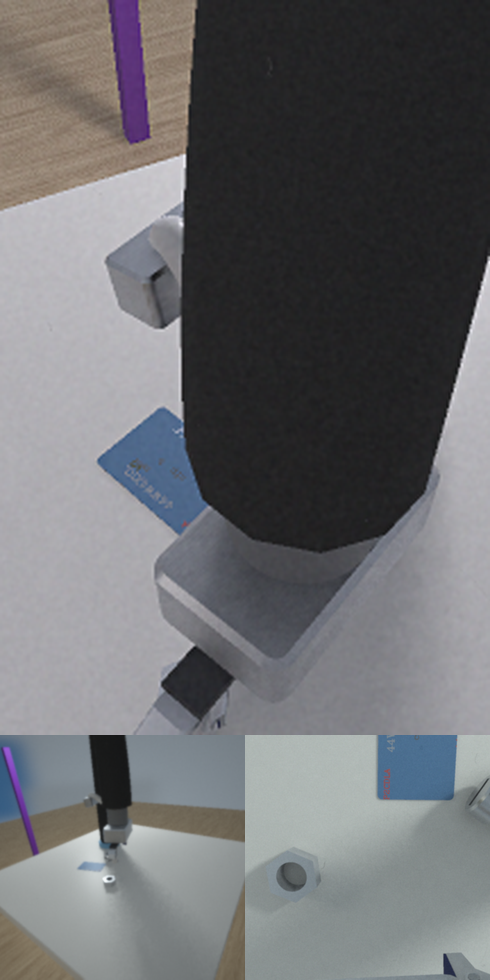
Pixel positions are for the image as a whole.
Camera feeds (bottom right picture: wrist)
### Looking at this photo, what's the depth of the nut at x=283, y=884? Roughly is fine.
The depth is 21 centimetres.

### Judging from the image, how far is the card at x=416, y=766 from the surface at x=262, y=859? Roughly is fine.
Around 13 centimetres, point to point.

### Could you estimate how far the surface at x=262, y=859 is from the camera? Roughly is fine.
Approximately 21 centimetres.

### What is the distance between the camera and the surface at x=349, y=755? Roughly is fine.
About 20 centimetres from the camera.

